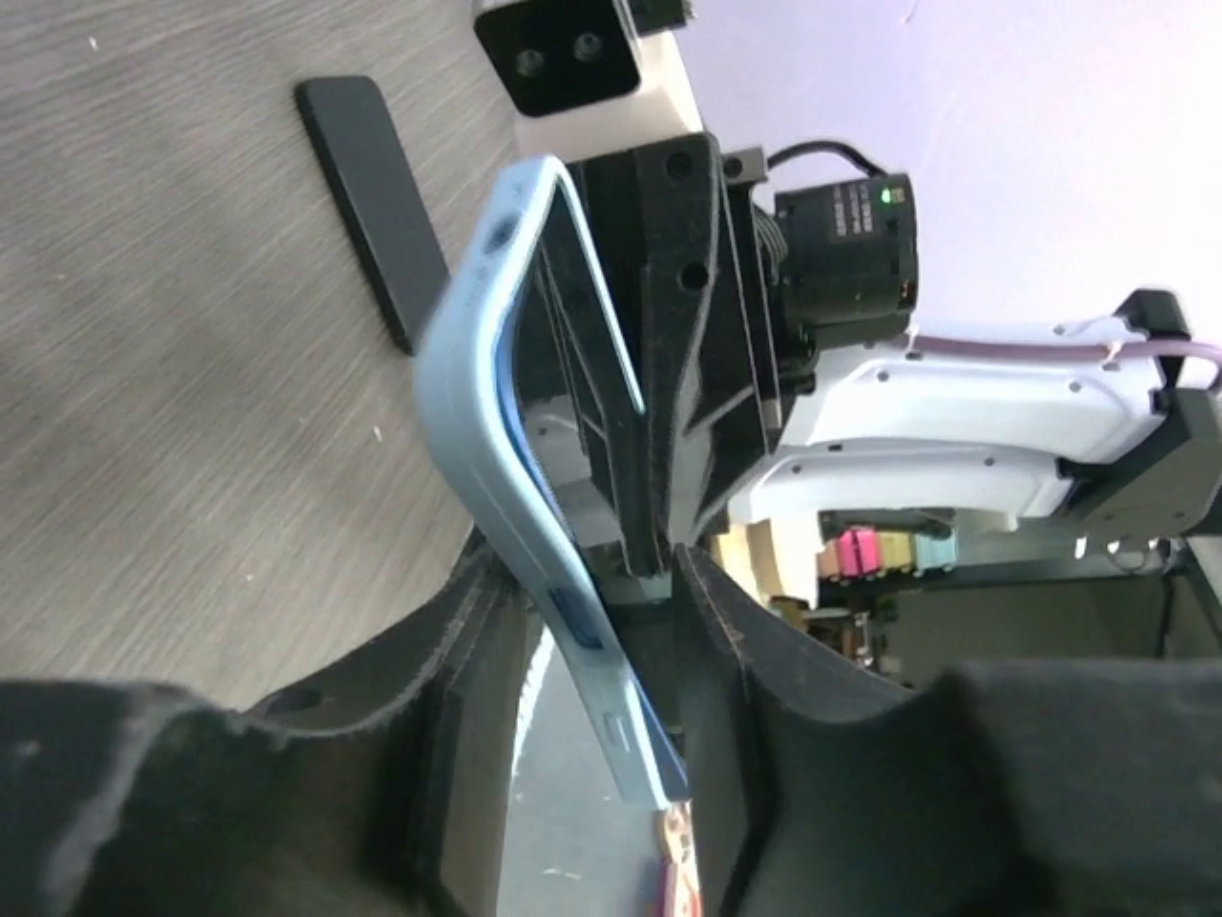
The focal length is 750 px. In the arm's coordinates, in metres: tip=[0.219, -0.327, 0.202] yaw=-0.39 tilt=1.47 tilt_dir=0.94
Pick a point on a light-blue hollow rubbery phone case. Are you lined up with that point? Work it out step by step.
Light-blue hollow rubbery phone case: at (464, 362)
Going straight down, the gripper lands at: (1, 633)
Error right in the picture ≈ -0.062 m, after correcting for the viewing angle (in raw pixels, the point is right of the landing spot)
Error up in the picture ≈ 0.007 m
Picture right, in the arm's axes = (cos(yaw), sin(yaw)) = (cos(-0.39), sin(-0.39)) = (0.925, -0.380)
Picture up, in the arm's axes = (-sin(yaw), cos(yaw)) = (0.380, 0.925)
Move = error right × picture right + error up × picture up = -0.062 × (0.925, -0.380) + 0.007 × (0.380, 0.925) = (-0.055, 0.030) m
Target = tip + move = (0.219, -0.327) + (-0.055, 0.030) = (0.164, -0.297) m
Distance to move = √((-0.055)² + 0.030²) = 0.063 m
Lined up (within 0.02 m)? 0.063 ≥ 0.02, so no
